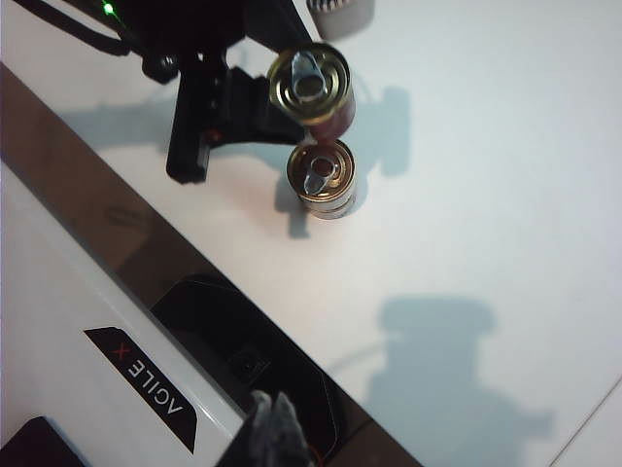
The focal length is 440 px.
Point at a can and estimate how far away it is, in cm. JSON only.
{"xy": [321, 169], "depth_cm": 34.8}
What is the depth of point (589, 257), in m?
0.387
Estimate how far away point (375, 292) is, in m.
0.397
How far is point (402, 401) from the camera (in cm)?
38.0
